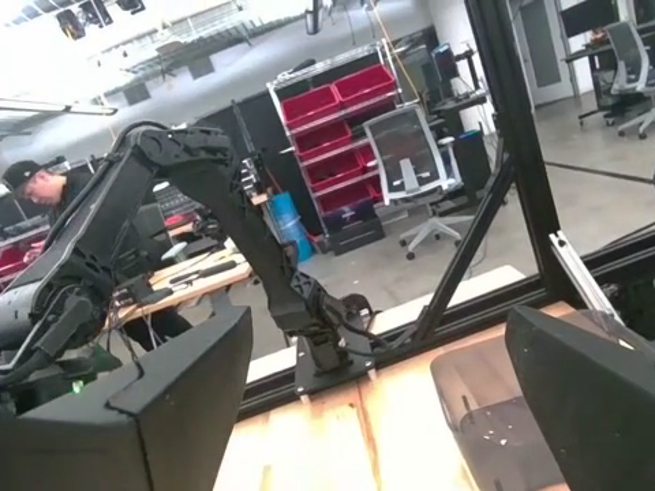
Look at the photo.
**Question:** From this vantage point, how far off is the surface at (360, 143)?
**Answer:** 3.71 m

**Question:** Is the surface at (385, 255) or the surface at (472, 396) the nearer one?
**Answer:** the surface at (472, 396)

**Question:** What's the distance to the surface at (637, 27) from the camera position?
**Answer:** 3.60 m

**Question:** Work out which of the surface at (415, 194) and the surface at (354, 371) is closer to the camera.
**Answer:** the surface at (354, 371)

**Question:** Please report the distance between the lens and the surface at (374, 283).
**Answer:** 3.12 m

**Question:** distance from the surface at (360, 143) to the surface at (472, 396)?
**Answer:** 3.35 m

